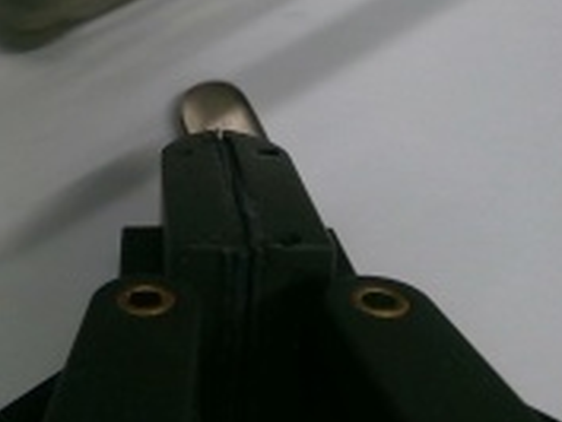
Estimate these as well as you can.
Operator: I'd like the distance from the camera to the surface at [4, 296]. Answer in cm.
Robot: About 10.3 cm from the camera.
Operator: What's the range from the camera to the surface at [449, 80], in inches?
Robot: Looks like 5.3 in.
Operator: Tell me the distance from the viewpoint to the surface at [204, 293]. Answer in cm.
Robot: 7.6 cm, roughly.
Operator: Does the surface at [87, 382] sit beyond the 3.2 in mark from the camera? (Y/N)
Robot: N.
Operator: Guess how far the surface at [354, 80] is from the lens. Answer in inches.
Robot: 5.1 in or so.
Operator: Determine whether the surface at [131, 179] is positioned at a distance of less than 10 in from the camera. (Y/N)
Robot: Y.
